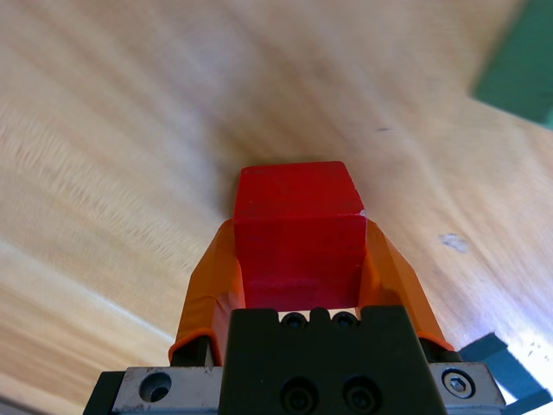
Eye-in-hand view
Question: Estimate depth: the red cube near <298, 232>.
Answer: 10.7 cm

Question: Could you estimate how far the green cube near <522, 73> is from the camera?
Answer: 12.4 cm

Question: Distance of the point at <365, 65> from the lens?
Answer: 12.1 cm

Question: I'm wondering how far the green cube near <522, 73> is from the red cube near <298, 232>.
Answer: 10.4 cm

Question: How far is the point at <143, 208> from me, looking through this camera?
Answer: 14.6 cm

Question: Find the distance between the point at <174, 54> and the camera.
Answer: 11.6 cm

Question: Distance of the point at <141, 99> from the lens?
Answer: 12.3 cm

